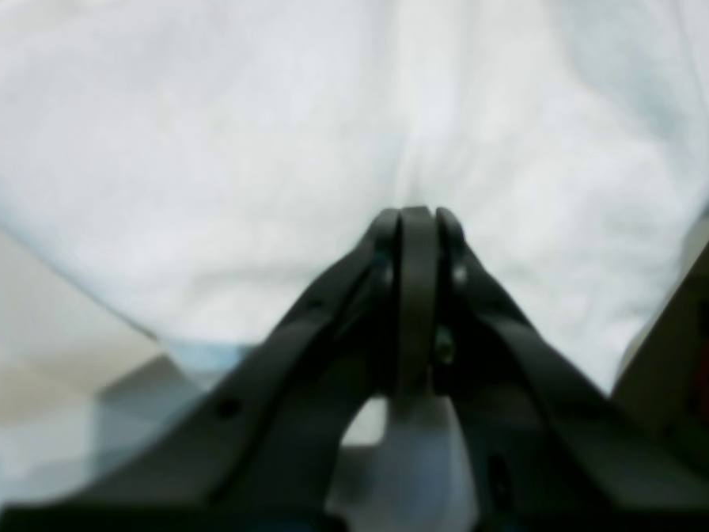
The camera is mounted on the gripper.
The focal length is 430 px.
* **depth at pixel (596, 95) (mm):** 134
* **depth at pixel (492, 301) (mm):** 83
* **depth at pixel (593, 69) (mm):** 134
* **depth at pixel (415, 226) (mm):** 102
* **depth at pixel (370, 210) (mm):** 121
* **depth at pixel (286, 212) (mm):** 116
